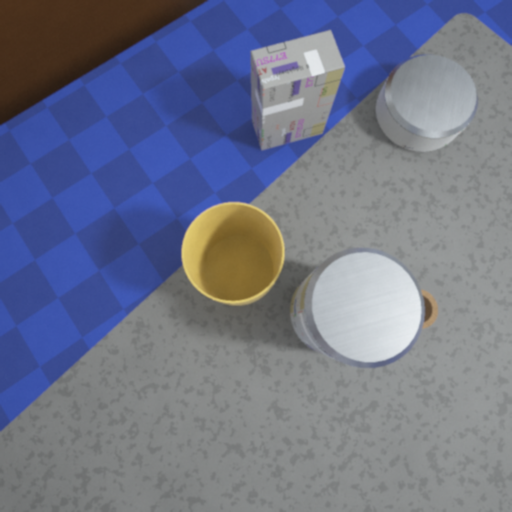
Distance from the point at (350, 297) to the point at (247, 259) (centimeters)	13
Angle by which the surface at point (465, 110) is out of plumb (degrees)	90
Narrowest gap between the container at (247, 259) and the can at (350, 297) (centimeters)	2
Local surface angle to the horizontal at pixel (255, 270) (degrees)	0
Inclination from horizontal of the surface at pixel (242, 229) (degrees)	87
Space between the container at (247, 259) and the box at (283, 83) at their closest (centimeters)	8
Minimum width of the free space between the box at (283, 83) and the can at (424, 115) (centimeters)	5
